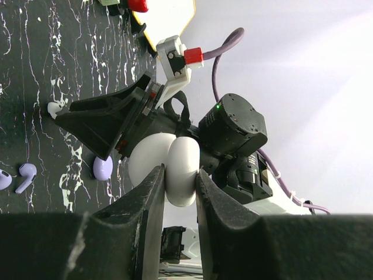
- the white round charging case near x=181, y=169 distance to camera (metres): 0.13
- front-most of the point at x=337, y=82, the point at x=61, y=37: point at x=61, y=37
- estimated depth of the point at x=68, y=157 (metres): 0.33
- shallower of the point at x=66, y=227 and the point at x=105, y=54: point at x=66, y=227
